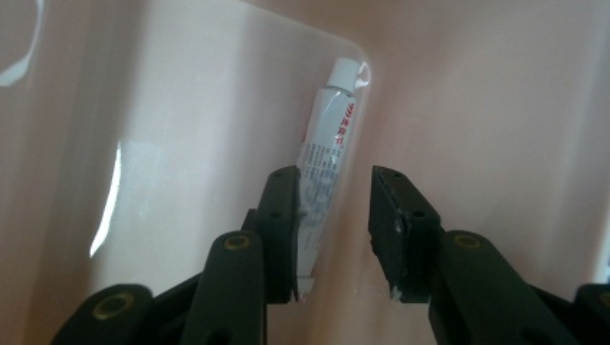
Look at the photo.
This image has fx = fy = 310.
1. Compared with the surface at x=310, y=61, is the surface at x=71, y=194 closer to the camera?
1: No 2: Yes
2
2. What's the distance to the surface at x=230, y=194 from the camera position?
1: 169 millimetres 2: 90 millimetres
1
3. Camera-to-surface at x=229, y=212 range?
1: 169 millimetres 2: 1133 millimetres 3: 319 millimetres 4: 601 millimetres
1
